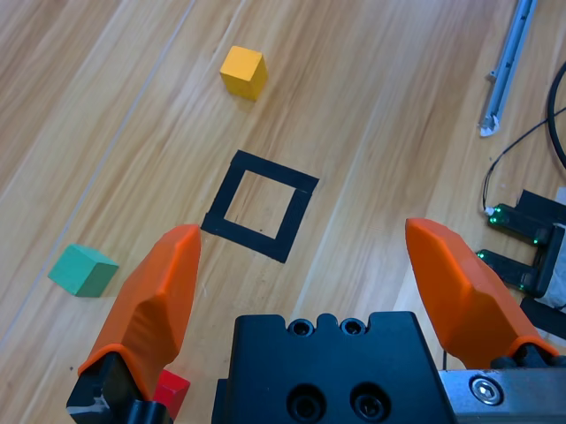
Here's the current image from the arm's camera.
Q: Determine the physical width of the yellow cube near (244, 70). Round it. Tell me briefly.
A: 5 centimeters, roughly.
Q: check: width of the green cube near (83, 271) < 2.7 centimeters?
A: No.
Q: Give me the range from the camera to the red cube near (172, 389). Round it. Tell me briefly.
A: Somewhere near 32 centimeters.
